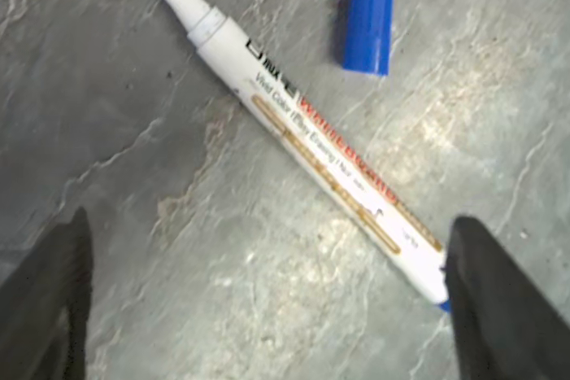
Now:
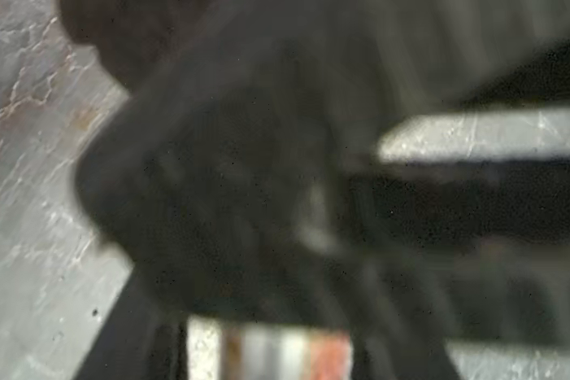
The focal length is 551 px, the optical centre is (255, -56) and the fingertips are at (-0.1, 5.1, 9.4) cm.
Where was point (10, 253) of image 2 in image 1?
[82, 1]
